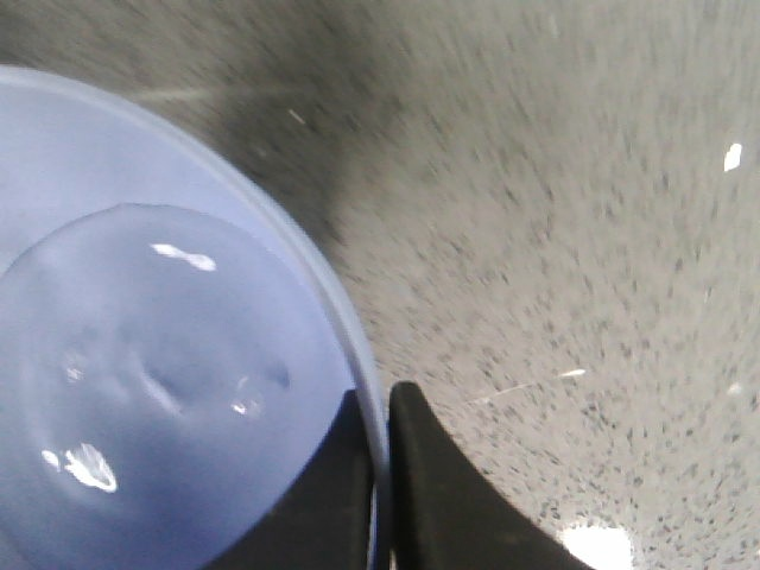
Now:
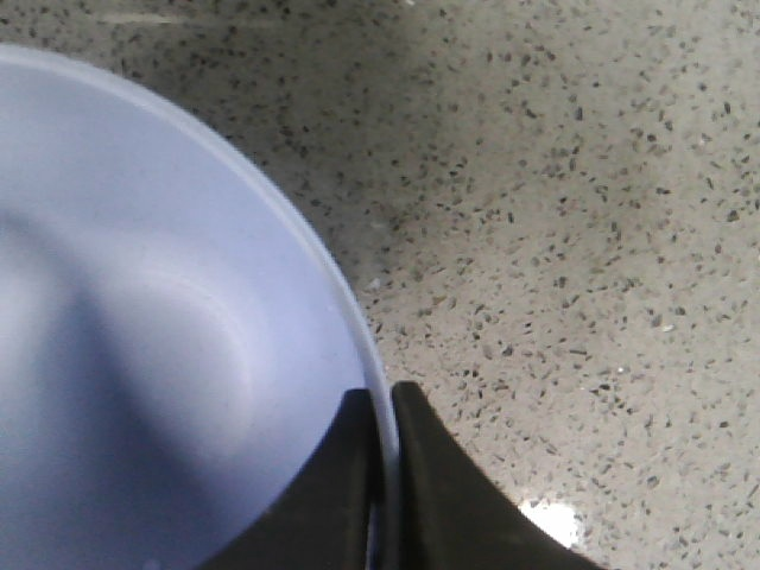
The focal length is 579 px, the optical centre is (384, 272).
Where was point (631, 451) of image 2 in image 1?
[616, 457]
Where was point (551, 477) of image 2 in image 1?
[555, 482]
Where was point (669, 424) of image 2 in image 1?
[645, 433]
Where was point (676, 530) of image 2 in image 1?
[660, 519]
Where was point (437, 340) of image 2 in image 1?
[455, 378]
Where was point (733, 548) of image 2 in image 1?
[708, 531]
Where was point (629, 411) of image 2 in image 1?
[612, 425]
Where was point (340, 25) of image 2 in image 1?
[362, 145]
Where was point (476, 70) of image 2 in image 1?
[467, 170]
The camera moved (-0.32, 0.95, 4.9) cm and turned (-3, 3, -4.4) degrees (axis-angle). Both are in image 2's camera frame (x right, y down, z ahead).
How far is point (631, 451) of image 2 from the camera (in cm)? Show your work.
In image 1: (616, 457)
Lens distortion: small
Without the rotation = (616, 457) rotated by (3, -3, 4.4) degrees = (565, 436)
Parallax in x = 565 - 631 = -66 px
Pixels from centre = 565 - 384 = 181 px
Depth = (focal length × move right - pixels from centre × move ahead) / parallax = (579 × (-0.32) - 181 × 4.9) / (-66) = (-185.28 - 886.9) / (-66) = -1072.18 / (-66) = 16.2 cm
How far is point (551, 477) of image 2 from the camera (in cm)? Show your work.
In image 1: (555, 482)
Lens distortion: small
Without the rotation = (555, 482) rotated by (3, -3, 4.4) degrees = (505, 457)
Parallax in x = 505 - 551 = -46 px
Pixels from centre = 505 - 384 = 121 px
Depth = (focal length × move right - pixels from centre × move ahead) / parallax = (579 × (-0.32) - 121 × 4.9) / (-46) = (-185.28 - 592.9) / (-46) = -778.18 / (-46) = 16.9 cm
